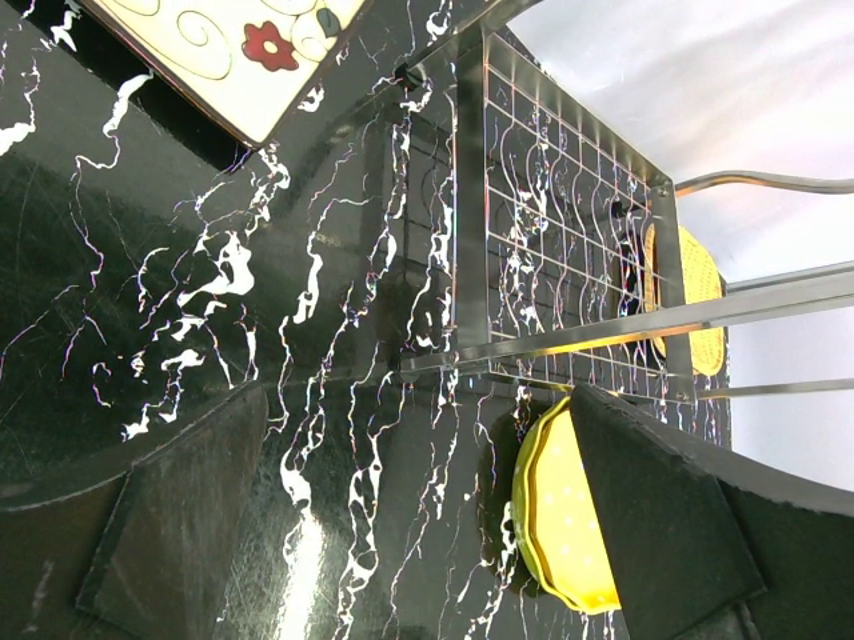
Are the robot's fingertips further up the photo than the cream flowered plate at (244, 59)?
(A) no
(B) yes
A
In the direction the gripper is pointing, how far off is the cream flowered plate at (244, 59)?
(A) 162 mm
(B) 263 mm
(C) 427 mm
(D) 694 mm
B
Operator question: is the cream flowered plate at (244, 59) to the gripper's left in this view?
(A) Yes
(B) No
A
